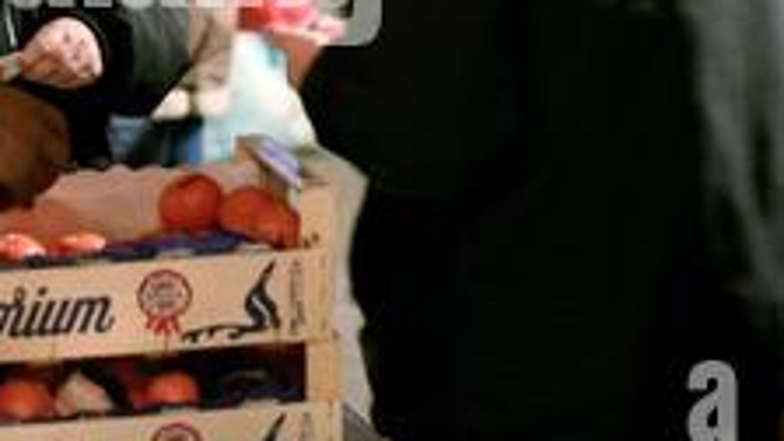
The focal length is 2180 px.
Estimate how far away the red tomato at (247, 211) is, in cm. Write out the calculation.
Endpoints: (219, 208), (275, 208)
Real size ≈ 9.8 cm
Apparent size = 275 − 219 = 56 px
Distance = focal length × real size ÷ apparent size = 2180 × 9.8 ÷ 56 = 381.5 cm
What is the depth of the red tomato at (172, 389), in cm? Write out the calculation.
Endpoints: (144, 389), (199, 389)
Real size ≈ 9.2 cm
Apparent size = 199 − 144 = 55 px
Distance = focal length × real size ÷ apparent size = 2180 × 9.2 ÷ 55 = 364.7 cm
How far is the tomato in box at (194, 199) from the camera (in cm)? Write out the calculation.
Endpoints: (158, 202), (222, 202)
Real size ≈ 11.5 cm
Apparent size = 222 − 158 = 64 px
Distance = focal length × real size ÷ apparent size = 2180 × 11.5 ÷ 64 = 391.7 cm
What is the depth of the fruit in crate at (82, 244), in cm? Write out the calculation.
Endpoints: (49, 248), (107, 240)
Real size ≈ 10.1 cm
Apparent size = √((107 − 49)² + (248 − 240)²) = 59 px
Distance = focal length × real size ÷ apparent size = 2180 × 10.1 ÷ 59 = 373.2 cm
